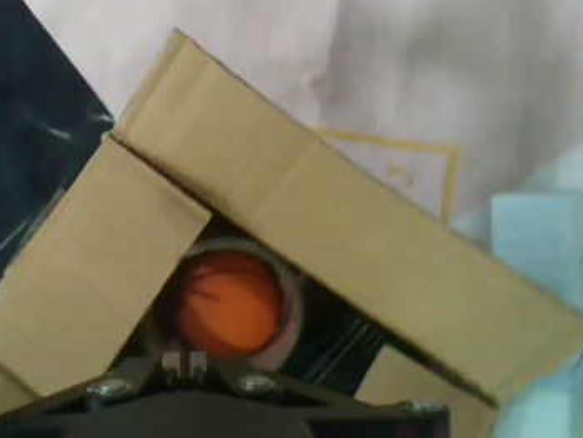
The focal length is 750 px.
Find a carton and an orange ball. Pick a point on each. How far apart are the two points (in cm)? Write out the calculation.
Carton: at (205, 155), depth ~ 30.9 cm
Orange ball: at (232, 297), depth ~ 40.2 cm
Gap in the image plane ~ 7.7 cm
Depth gap = 40.2 - 30.9 = 9.3 cm
Straight-line distance = sqrt(gap in the image plane**2 + depth gap**2) = sqrt(7.7**2 + 9.3**2) = 12.1 cm
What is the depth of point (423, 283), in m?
0.30
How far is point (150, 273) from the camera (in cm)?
31.2
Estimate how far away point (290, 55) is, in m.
0.46
